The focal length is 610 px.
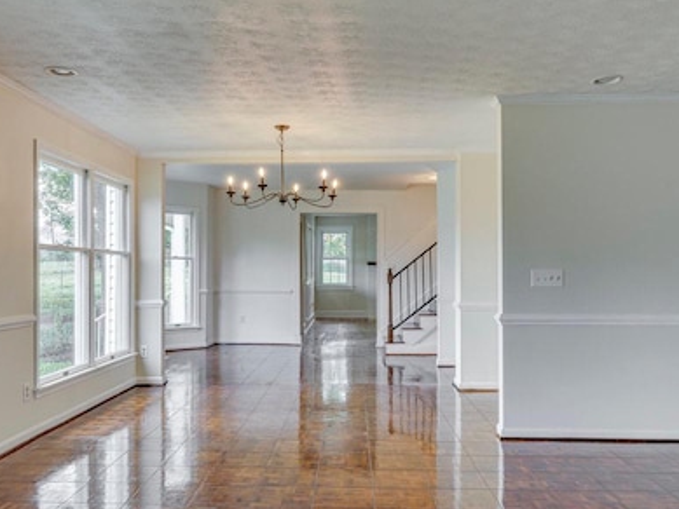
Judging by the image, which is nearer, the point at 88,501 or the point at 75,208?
the point at 88,501

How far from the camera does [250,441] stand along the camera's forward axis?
4.13 m

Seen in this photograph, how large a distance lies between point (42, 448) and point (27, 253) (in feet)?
4.34

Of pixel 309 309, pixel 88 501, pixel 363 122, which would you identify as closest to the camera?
pixel 88 501

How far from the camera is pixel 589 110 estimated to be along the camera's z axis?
4.30 m

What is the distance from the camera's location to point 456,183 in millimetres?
6244

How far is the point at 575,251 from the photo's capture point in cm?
429

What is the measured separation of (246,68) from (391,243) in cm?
640

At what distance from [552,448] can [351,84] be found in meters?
2.73

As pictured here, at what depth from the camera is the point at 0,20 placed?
9.69ft

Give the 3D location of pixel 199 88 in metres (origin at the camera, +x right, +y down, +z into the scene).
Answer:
(-0.92, -1.09, 4.04)

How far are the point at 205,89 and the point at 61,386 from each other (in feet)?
8.13

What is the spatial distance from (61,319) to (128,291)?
129cm

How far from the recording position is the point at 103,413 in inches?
195

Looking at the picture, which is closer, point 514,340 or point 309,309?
point 514,340

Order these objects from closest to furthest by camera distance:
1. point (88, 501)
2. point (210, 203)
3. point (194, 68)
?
point (88, 501) < point (194, 68) < point (210, 203)

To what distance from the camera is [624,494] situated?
322cm

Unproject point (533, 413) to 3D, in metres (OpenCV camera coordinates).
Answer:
(1.34, 1.11, 4.26)

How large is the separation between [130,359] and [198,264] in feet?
11.3

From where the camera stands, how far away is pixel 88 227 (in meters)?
5.11

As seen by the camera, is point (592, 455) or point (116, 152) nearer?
point (592, 455)

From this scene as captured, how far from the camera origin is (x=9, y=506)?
296 cm

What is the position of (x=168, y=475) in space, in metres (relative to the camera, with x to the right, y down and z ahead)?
(-0.98, 1.27, 3.44)
